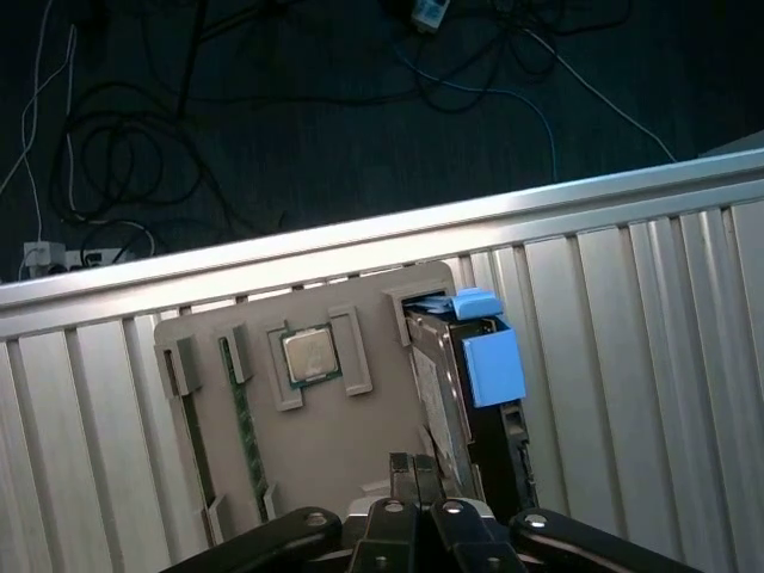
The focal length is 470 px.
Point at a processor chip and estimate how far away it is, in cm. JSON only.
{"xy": [308, 349], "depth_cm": 31.3}
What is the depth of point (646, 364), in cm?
34.2
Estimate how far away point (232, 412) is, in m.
0.319
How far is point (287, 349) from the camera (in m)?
0.310
